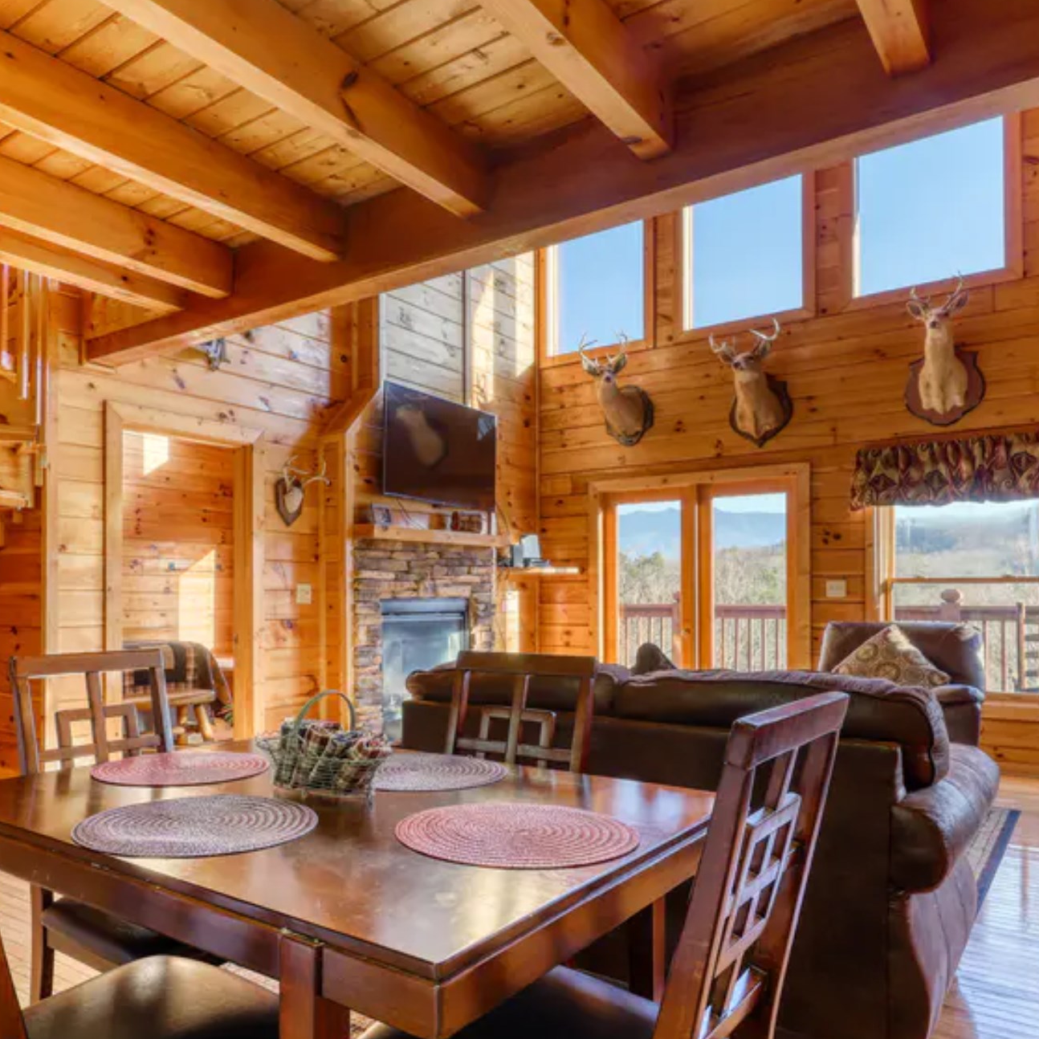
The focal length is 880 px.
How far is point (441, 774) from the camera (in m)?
1.960
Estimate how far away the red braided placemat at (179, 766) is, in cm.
199.7
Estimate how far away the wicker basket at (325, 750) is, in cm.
171.8
